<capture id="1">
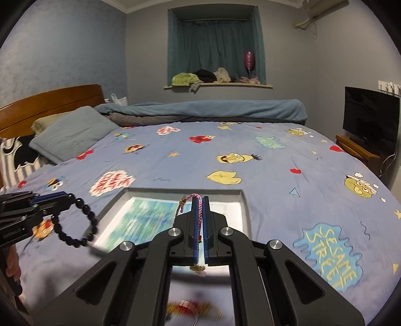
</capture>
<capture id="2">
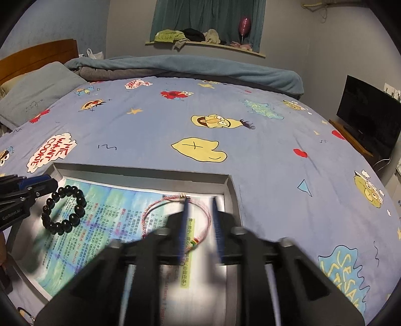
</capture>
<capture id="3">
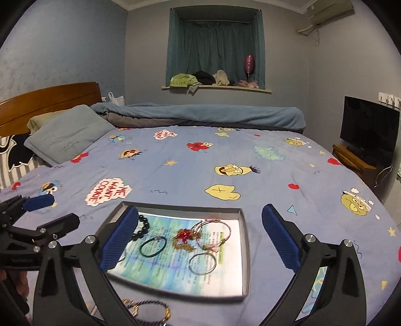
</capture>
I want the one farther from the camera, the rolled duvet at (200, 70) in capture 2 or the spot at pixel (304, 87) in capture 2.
spot at pixel (304, 87) in capture 2
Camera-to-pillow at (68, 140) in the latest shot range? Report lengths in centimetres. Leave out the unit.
68.7
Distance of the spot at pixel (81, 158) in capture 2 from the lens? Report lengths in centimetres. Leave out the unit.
23.8
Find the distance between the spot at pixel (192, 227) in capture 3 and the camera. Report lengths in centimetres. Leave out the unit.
31.7
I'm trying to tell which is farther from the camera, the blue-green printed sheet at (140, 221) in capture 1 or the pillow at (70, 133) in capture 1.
pillow
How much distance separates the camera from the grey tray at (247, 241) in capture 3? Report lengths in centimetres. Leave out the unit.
23.9
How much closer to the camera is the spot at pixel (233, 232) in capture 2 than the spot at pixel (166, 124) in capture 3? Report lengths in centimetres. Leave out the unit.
104.4
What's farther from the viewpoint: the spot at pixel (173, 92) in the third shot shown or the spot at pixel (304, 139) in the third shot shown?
spot at pixel (173, 92) in the third shot shown
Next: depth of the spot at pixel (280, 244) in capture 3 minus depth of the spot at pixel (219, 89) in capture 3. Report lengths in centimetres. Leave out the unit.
-196.3
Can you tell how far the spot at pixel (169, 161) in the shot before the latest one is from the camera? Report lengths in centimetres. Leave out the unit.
24.8
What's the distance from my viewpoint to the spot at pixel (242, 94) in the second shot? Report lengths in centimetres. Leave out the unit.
62.8
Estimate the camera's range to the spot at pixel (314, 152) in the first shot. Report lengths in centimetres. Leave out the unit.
52.2
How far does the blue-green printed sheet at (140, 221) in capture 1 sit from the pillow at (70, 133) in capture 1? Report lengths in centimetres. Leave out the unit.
92.0
